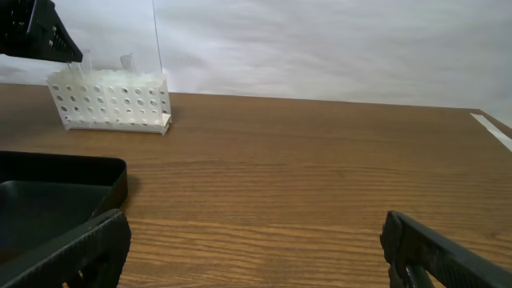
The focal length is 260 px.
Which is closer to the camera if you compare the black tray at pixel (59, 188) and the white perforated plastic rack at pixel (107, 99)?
The black tray
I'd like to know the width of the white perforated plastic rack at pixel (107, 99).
Approximately 10 cm
